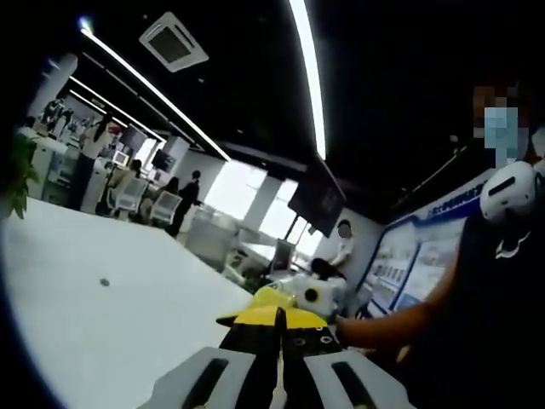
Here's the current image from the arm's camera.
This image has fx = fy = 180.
What depth does the camera see the spot at <227, 250> at, in centimetres?
=> 169 cm or so.
Which one is deeper in the image, the spot at <317, 97> or the spot at <221, 154>?
=> The spot at <221, 154> is the more distant one.
What distance is the spot at <368, 192> from the camera at, in centimetres?
=> It's roughly 360 cm from the lens.
what depth is the spot at <216, 341> at
Use centimetres.
=> It's 43 cm away.
